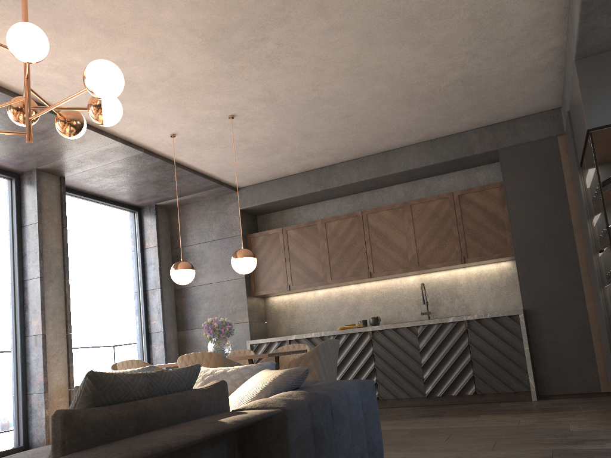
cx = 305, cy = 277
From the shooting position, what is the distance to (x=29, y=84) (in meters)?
2.94

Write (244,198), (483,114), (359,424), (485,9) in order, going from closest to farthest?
(359,424) < (485,9) < (483,114) < (244,198)

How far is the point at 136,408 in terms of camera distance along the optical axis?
1.59m

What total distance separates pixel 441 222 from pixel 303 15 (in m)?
3.26

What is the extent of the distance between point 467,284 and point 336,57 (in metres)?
3.32

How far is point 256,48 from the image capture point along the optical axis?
13.1 ft

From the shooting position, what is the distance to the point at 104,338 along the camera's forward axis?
664 centimetres

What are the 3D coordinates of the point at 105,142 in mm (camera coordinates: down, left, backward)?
(-1344, 1991, -5242)

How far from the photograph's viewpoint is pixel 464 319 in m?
5.79

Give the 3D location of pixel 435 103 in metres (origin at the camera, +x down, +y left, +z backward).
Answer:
(-1.73, -1.29, -5.25)

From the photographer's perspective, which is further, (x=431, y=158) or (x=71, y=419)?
(x=431, y=158)

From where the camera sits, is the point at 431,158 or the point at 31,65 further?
the point at 431,158

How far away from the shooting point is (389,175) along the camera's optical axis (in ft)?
21.0

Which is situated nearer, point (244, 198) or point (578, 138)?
point (578, 138)

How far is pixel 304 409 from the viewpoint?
2.10 meters

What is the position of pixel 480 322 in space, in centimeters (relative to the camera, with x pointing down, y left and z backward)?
(50, -190, -574)

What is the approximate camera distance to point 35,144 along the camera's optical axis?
513 cm

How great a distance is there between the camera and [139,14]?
11.4 feet

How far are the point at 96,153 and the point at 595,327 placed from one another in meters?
5.43

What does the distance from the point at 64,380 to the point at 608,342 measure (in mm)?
5414

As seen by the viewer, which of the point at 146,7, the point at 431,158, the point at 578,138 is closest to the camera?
the point at 146,7

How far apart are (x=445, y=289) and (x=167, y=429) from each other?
5328 millimetres

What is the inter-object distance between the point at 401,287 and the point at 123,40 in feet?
14.1
